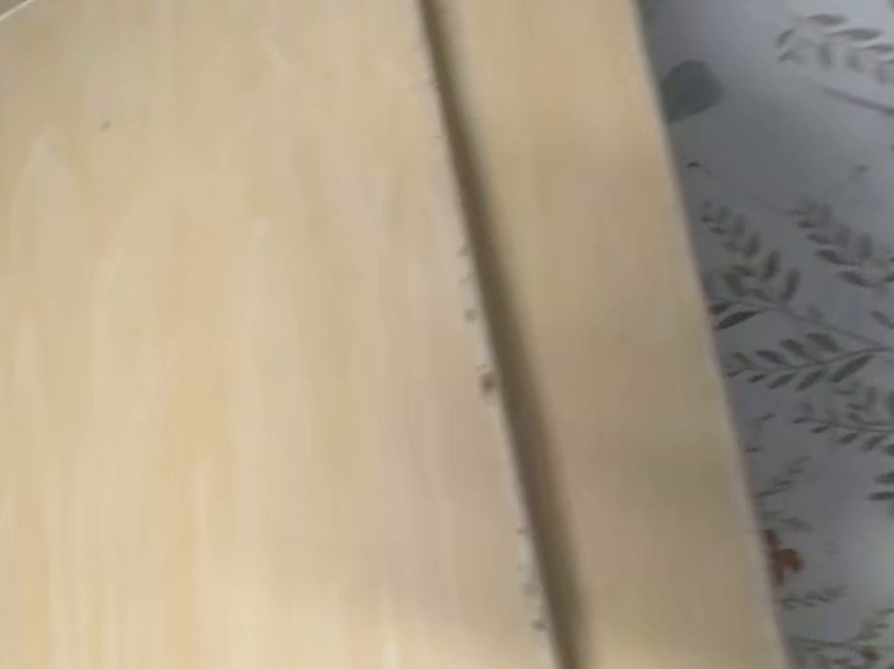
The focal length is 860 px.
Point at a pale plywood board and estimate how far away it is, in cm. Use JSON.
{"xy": [553, 113], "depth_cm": 21.5}
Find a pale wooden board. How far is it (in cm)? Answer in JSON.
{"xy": [112, 632], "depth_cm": 23.1}
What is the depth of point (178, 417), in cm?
23.8
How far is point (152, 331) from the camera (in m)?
0.248
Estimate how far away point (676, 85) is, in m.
0.264
